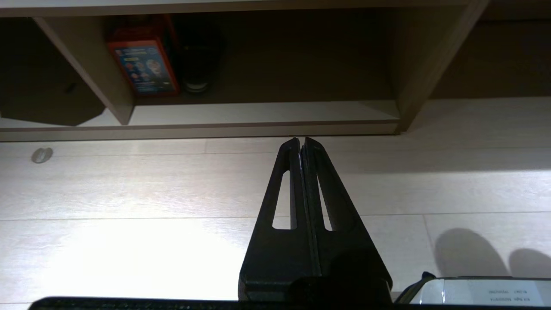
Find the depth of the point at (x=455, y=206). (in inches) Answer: 28.7in.
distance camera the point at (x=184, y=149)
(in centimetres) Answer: 83.4cm.
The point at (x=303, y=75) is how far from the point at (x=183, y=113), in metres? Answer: 0.379m.
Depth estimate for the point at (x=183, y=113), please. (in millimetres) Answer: 805mm.
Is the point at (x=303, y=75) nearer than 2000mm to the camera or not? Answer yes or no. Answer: Yes.
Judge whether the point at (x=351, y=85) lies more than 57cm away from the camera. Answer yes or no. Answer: Yes.
